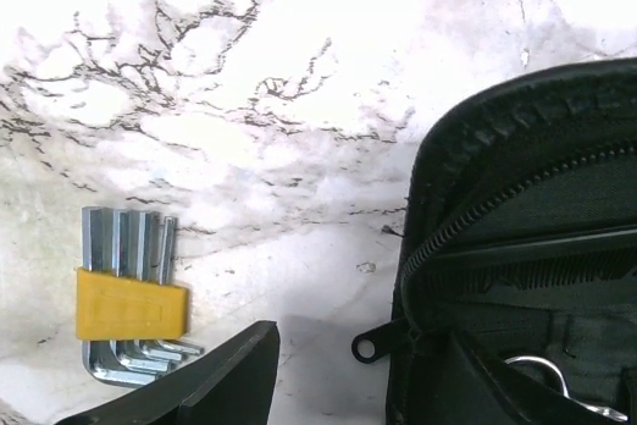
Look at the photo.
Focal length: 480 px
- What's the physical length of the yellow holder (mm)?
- 34 mm
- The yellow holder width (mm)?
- 20 mm
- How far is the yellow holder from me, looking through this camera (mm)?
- 152 mm
